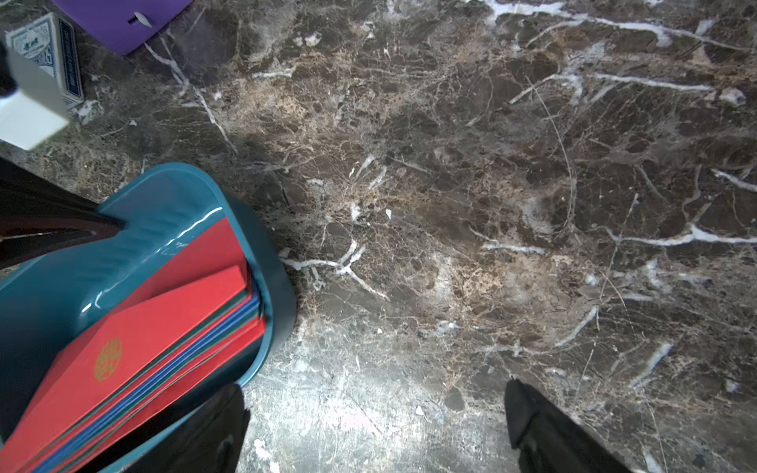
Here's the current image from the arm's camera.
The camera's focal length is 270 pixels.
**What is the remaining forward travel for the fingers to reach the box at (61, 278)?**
13 cm

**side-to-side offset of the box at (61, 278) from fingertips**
27 cm to the left

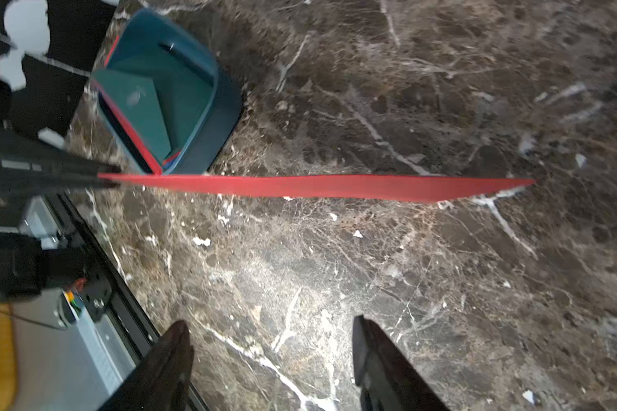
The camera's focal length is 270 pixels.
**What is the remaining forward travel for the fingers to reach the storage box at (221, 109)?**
25 cm

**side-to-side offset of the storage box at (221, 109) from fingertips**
6 cm to the left

